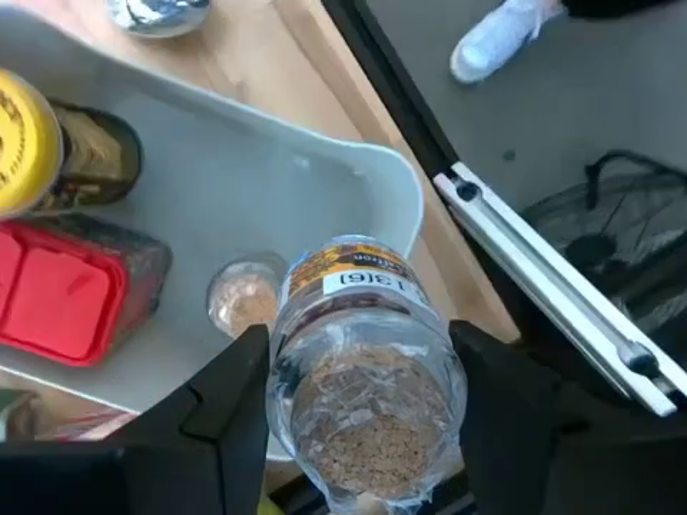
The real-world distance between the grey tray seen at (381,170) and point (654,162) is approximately 111.5 cm.
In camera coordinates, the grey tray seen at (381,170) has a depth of 21.2 cm.
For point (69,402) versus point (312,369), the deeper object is point (69,402).
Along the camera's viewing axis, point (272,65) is 25.2 cm out.
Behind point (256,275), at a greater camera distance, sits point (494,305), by 7.5 cm.
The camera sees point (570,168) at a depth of 112.5 cm.
